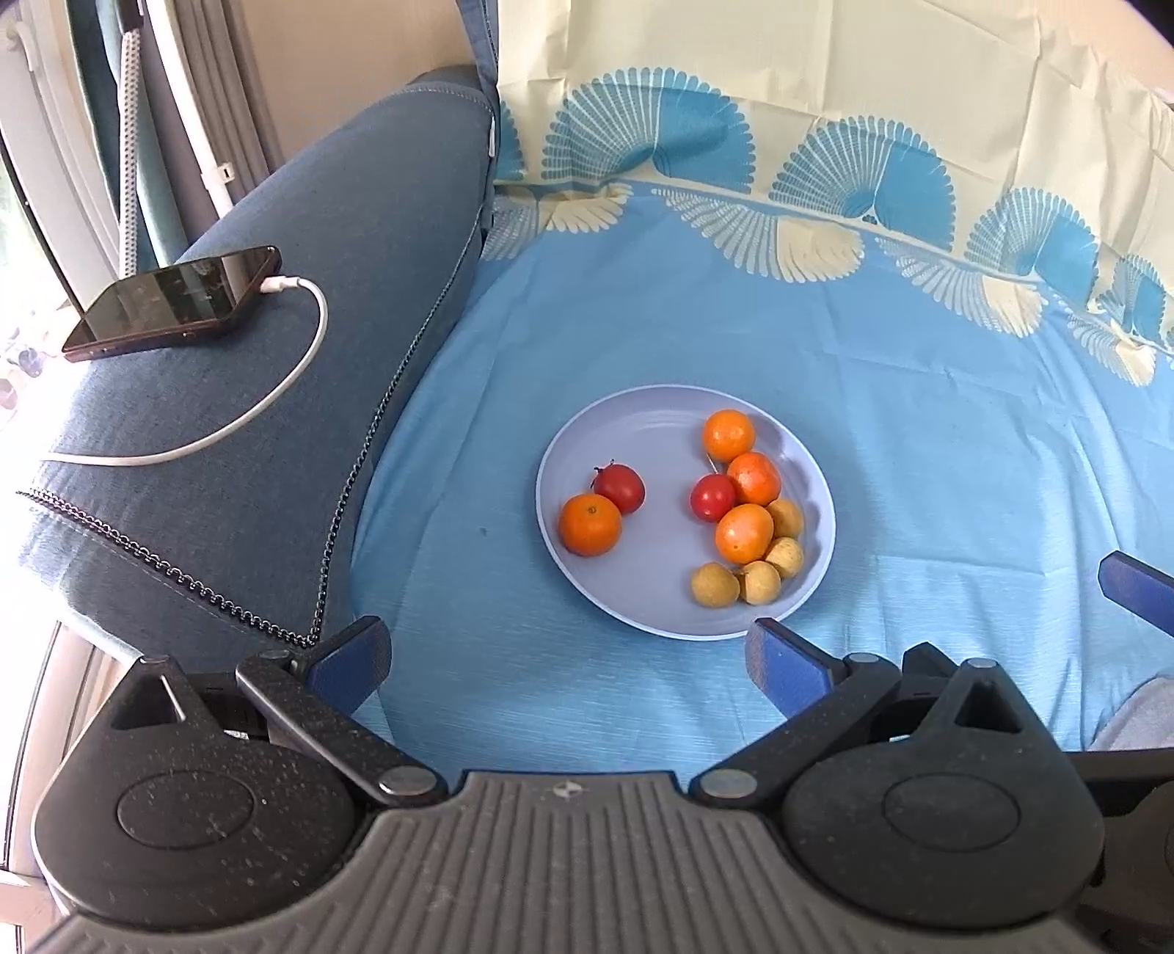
is the plate at pixel (x=646, y=428) thinner than 10 centimetres across
Options: No | Yes
No
Which is further off, the phone at pixel (x=189, y=303) or the plate at pixel (x=646, y=428)?
Options: the phone | the plate
the plate
